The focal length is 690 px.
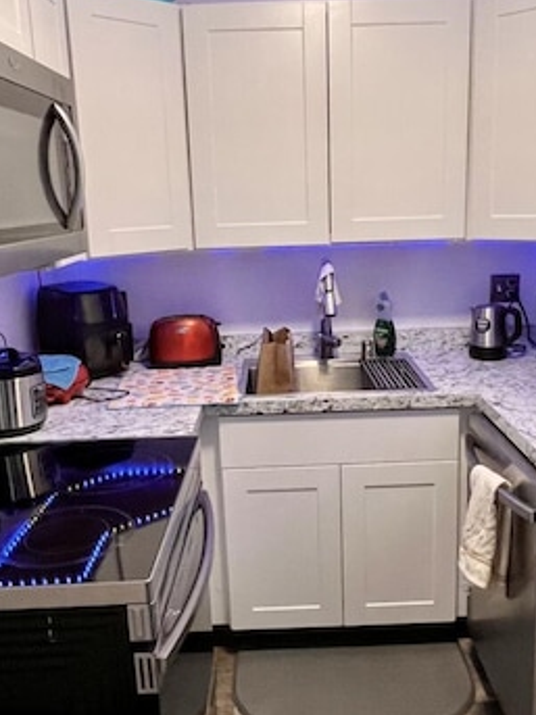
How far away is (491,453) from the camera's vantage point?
197cm

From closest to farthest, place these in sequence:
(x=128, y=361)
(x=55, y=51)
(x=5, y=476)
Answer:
1. (x=5, y=476)
2. (x=55, y=51)
3. (x=128, y=361)

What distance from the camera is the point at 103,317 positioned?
98.0 inches

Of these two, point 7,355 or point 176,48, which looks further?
point 176,48

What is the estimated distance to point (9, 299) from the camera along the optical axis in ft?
7.65

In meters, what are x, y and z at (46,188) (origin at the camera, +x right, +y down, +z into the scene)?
(-0.50, -0.38, 1.58)

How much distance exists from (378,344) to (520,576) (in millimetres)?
1128

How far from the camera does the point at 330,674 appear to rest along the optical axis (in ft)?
7.46

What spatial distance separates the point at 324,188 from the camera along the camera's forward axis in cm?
245

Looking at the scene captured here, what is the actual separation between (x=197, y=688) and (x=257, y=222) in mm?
1541

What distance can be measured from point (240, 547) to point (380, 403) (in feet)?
2.22

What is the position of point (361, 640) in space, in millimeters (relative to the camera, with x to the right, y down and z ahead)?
(335, 1009, 2418)

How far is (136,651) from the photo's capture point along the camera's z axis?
1177mm

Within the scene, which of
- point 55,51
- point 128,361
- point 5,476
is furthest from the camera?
point 128,361

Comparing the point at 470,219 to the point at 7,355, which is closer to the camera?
the point at 7,355

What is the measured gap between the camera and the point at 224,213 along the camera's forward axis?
2.46 m

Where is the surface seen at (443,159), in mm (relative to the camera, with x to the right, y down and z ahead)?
(617, -692, 2422)

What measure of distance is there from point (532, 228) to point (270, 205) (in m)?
0.91

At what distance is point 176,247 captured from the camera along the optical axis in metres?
2.45

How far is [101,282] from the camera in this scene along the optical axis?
8.97 ft

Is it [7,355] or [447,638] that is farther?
[447,638]

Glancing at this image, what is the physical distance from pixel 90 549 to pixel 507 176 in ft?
6.06

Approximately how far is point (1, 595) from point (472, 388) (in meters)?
1.55
